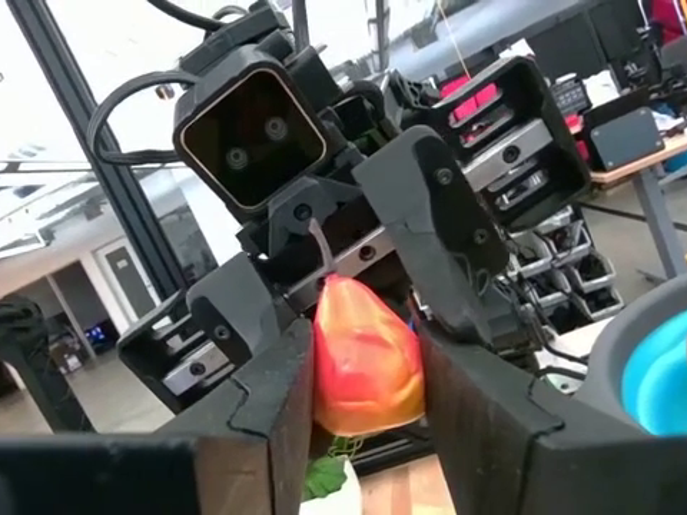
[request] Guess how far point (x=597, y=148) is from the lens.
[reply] 195.8 cm
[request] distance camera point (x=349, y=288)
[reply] 10.9 cm
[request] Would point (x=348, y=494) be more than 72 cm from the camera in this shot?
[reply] No
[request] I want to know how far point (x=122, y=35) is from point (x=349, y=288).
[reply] 425.5 cm
